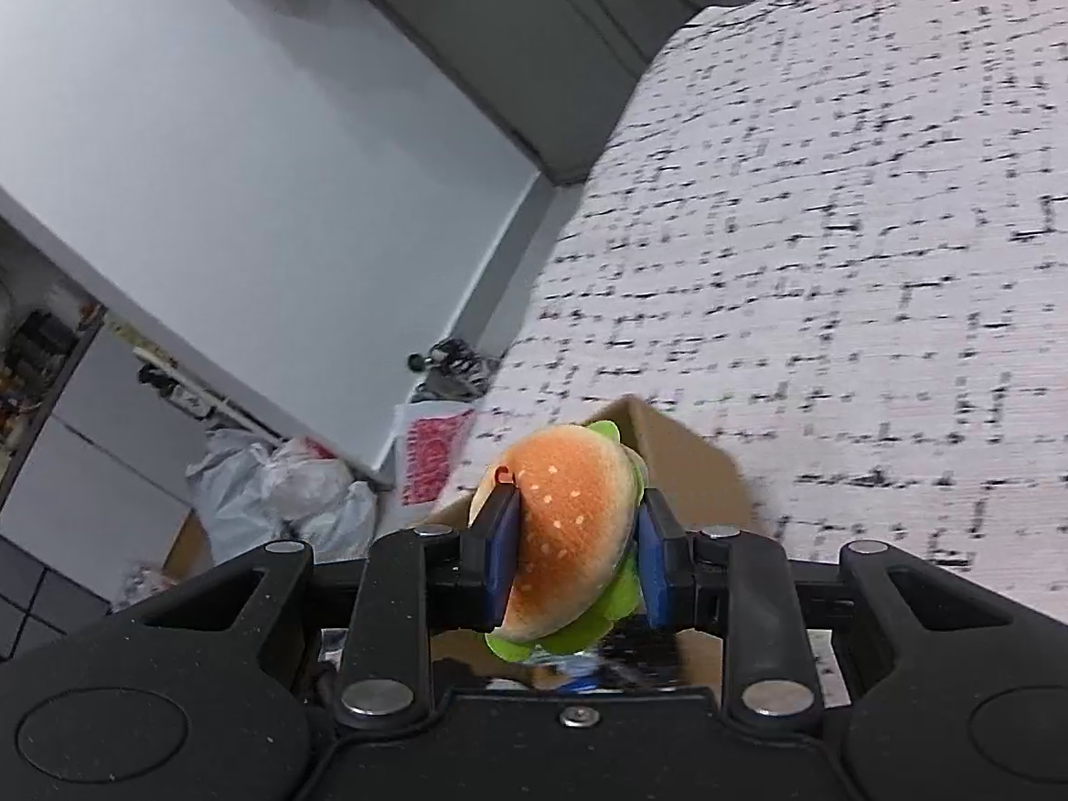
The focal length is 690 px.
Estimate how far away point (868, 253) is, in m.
0.350
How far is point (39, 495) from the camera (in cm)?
172.3
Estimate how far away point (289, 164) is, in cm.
130.6
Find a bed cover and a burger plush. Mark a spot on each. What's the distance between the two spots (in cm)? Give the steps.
Bed cover: pixel (937, 226), depth ≈ 32.0 cm
Burger plush: pixel (577, 477), depth ≈ 13.0 cm
Offset in the image plane ≈ 20.6 cm
Depth offset = 32.0 − 13.0 = 19.0 cm
Total distance = √(offset in the image plane² + depth offset²) = √(20.6² + 19.0²) = 28.0 cm
